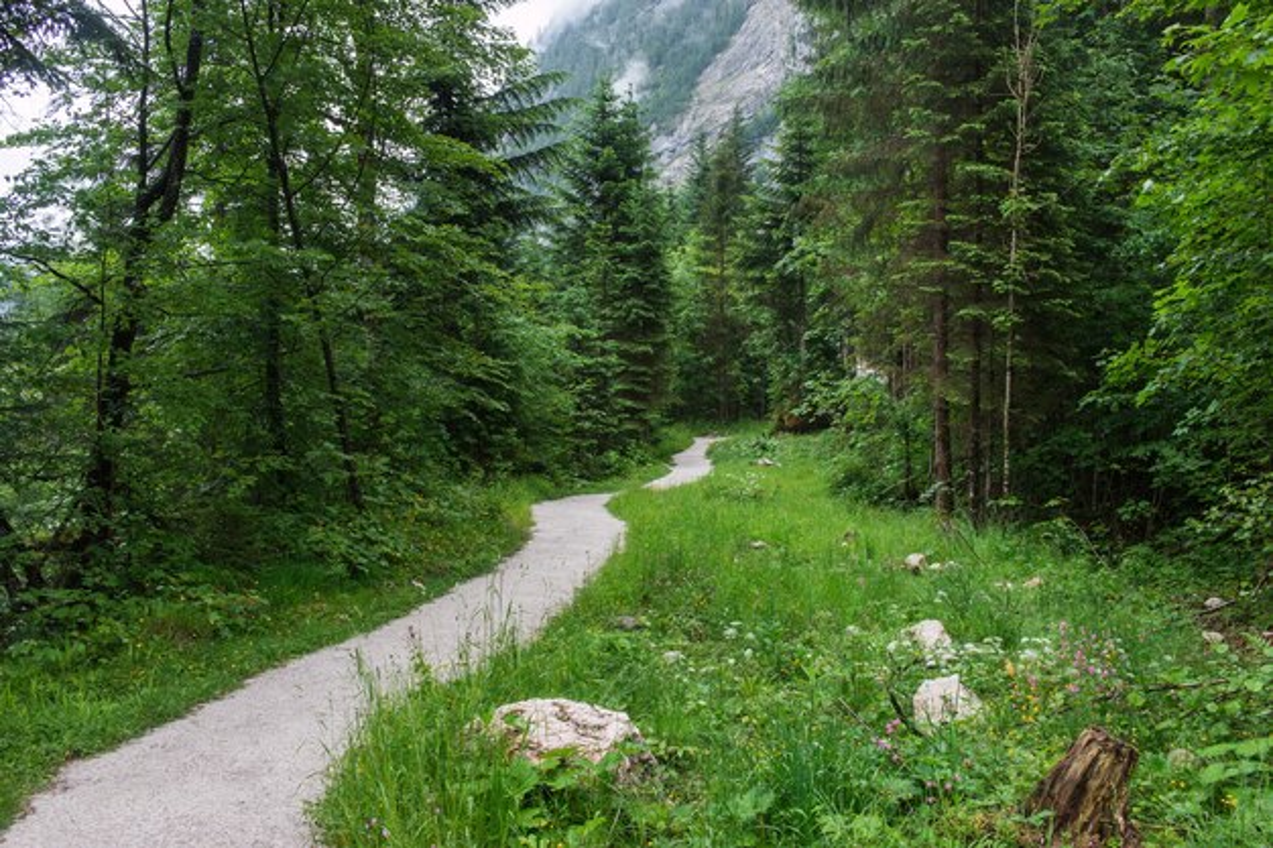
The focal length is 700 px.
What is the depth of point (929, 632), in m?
5.902
